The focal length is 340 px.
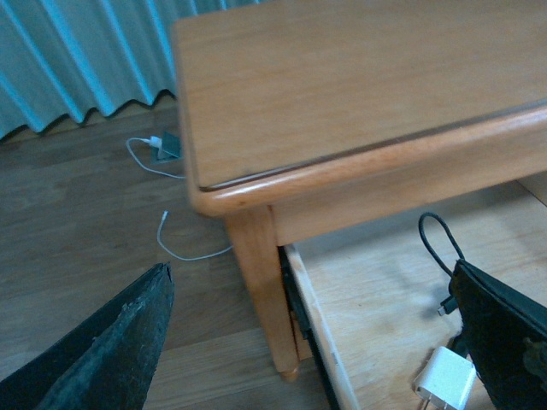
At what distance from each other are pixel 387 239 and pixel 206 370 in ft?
1.478

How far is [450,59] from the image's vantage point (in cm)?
33.8

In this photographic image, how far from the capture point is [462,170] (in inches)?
12.09

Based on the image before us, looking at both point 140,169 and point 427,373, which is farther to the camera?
point 140,169

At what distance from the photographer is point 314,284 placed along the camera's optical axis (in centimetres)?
40.2

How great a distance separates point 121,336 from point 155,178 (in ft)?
3.551

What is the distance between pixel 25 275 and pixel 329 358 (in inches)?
36.24

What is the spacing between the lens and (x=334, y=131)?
27.3 centimetres

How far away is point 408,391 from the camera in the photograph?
318 mm

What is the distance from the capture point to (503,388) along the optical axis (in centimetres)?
8.0

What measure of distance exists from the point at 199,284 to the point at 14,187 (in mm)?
830

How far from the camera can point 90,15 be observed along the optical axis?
3.760 feet

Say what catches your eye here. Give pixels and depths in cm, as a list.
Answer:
- charger (445,381): 29.9 cm

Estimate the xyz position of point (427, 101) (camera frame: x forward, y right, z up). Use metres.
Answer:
(0.290, 0.132, 0.093)

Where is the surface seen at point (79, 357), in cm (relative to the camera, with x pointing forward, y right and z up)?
(6.5, -3.7, -2.8)

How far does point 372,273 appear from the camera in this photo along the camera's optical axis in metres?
0.411

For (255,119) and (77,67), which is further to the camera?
(77,67)

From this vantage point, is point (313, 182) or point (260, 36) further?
point (260, 36)
